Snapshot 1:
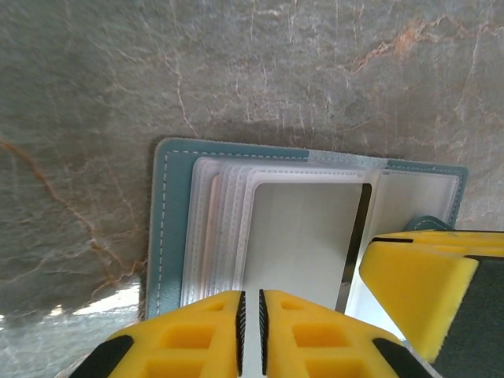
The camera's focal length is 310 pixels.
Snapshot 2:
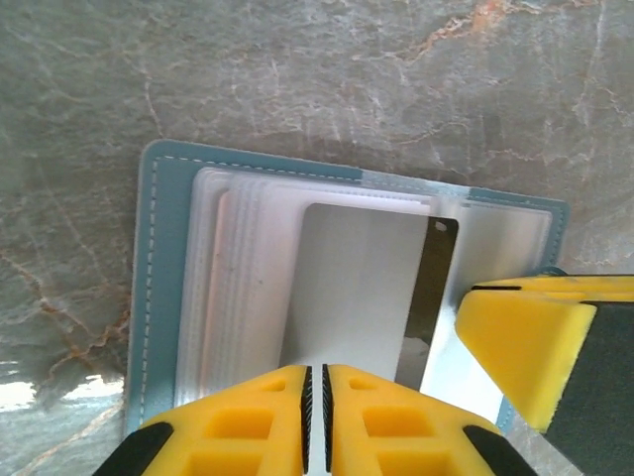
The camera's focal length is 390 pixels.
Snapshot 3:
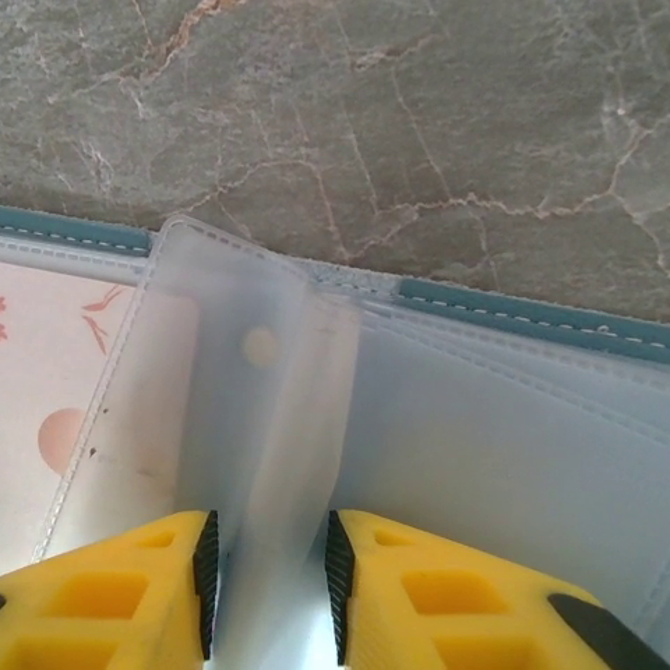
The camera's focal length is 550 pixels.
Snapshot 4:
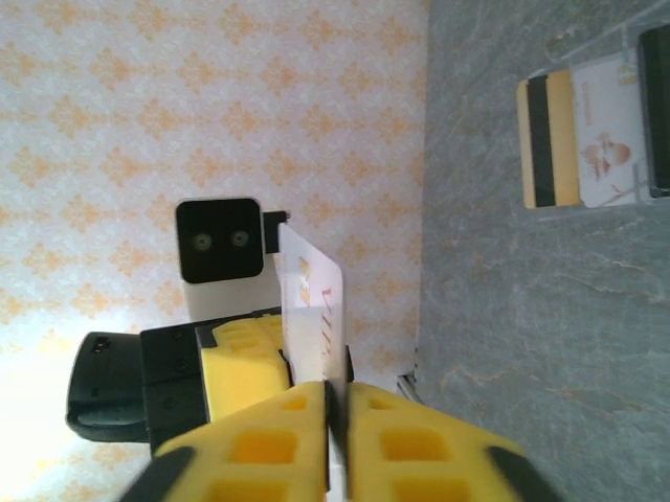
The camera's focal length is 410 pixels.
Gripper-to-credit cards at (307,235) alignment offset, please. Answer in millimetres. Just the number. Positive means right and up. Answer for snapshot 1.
(22, 3)
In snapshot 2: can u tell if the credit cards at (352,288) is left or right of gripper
right
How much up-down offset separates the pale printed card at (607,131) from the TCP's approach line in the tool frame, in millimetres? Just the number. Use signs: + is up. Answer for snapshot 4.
30
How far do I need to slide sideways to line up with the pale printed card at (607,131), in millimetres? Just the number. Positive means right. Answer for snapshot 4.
156
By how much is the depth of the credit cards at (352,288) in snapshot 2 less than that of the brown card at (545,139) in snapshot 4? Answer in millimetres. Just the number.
149
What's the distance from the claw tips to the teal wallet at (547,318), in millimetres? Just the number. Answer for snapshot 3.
56
